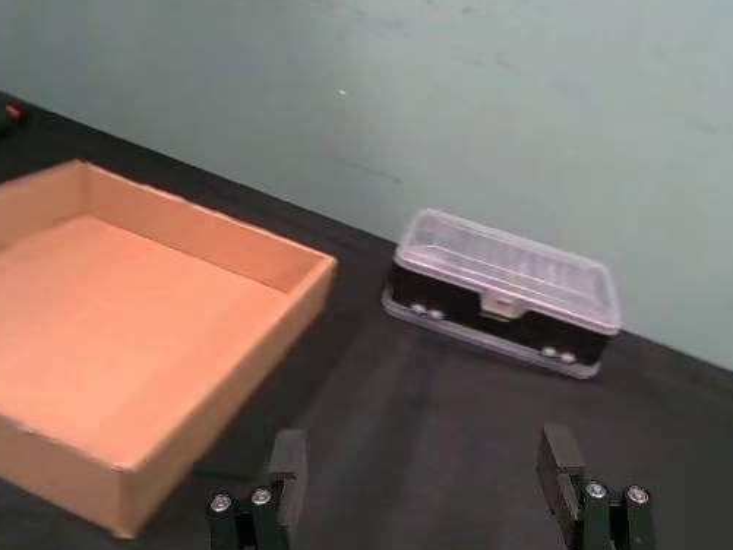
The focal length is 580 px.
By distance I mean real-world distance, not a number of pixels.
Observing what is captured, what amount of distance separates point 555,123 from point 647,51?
0.121 meters

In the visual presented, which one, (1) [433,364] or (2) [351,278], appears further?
(2) [351,278]

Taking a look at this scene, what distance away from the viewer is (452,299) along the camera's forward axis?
39.1 cm

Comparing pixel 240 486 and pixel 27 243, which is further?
pixel 27 243

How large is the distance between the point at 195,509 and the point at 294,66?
0.636m

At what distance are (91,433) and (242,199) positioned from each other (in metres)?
0.281

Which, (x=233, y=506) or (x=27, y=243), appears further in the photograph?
(x=27, y=243)

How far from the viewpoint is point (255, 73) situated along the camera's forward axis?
787 mm

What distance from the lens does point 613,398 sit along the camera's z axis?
389 millimetres

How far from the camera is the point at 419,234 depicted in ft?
1.360

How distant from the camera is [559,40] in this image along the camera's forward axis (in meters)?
0.630

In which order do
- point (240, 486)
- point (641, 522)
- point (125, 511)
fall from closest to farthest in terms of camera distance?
point (641, 522)
point (125, 511)
point (240, 486)

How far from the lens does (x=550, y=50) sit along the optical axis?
2.091 ft

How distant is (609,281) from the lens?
0.423 m

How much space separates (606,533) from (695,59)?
616 millimetres

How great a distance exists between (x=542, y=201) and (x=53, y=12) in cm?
78.1

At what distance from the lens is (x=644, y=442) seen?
14.14 inches

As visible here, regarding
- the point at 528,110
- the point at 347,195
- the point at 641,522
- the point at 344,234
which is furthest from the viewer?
the point at 347,195

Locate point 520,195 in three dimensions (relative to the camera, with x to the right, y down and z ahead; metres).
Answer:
(0.195, -0.101, 0.722)

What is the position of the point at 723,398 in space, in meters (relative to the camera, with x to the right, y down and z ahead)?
(0.264, 0.091, 0.420)

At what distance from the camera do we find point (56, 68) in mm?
915

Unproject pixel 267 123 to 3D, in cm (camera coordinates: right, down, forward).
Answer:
(-14.1, -21.5, 81.3)

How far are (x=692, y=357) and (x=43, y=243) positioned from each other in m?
0.491
